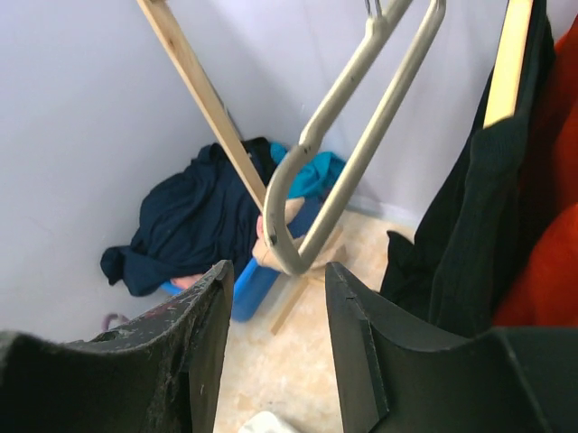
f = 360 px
Along the approach direction, how far must the gripper still advance to reach the orange garment at (543, 297)? (in centimeters) Answer in JSON.
Answer: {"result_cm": 1.9}
Which way is the black garment at (448, 279) from the fingertips, left or right, and how far? (in centimeters) Answer in JSON. Positive means right.
Answer: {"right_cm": 8.0}
how far in front of the tool tip is the black garment at (448, 279), along the approach
(in centimeters) Answer in JSON.
Answer: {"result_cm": 0.6}
So is the orange garment at (543, 297) left of the fingers, or right of them? Answer in JSON.
Answer: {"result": "right"}
